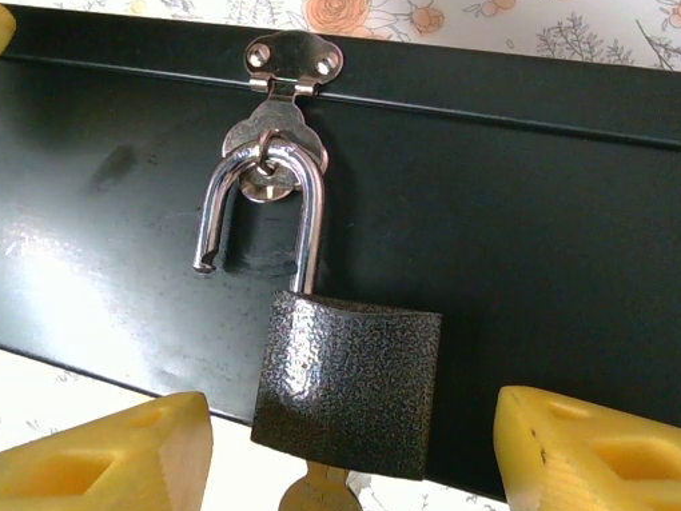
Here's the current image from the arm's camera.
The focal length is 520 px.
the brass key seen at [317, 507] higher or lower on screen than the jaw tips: lower
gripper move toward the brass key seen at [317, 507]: 6 mm left, 10 mm down, 11 mm back
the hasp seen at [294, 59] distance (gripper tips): 73 mm
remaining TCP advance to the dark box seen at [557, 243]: 19 mm
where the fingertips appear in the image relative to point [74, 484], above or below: above
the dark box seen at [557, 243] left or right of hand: right
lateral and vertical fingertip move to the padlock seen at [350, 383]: 1 mm left, 11 mm up
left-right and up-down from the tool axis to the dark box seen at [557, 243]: 40 mm right, 24 mm up
